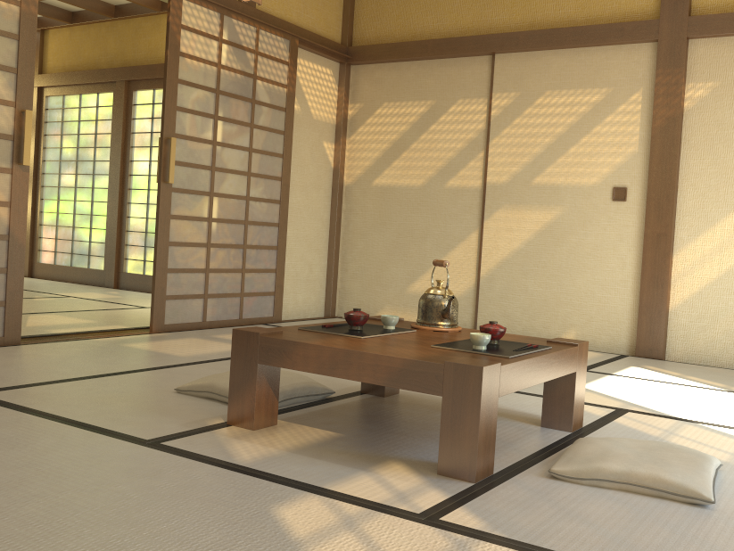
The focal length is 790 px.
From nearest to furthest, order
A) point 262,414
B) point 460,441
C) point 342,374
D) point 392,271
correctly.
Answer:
point 460,441, point 342,374, point 262,414, point 392,271

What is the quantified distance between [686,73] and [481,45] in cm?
158

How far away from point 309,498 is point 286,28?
188 inches

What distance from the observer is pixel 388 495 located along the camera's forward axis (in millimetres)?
2204

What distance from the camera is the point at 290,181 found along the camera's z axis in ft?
21.2

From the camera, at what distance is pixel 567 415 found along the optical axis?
3088 mm

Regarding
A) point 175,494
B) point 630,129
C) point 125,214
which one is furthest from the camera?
point 125,214

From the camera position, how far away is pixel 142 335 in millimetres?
5071

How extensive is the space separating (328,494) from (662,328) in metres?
3.88

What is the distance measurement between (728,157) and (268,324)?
3.51 meters

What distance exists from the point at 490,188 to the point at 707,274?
1752mm

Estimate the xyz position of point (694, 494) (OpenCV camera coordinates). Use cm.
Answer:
(94, 63, 226)

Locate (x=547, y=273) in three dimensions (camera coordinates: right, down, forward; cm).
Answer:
(136, -2, 595)

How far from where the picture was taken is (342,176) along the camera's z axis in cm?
695

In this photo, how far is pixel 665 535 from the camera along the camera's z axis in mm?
2006

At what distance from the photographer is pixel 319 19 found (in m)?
6.62

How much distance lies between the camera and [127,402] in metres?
3.16

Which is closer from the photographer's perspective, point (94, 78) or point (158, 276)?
point (158, 276)

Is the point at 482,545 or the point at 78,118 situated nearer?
the point at 482,545

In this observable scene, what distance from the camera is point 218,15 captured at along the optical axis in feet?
18.1

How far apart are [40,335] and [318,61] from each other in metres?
3.24

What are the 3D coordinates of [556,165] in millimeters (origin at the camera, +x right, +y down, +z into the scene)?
(1425, -830, 5903)

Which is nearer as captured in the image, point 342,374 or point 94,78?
point 342,374
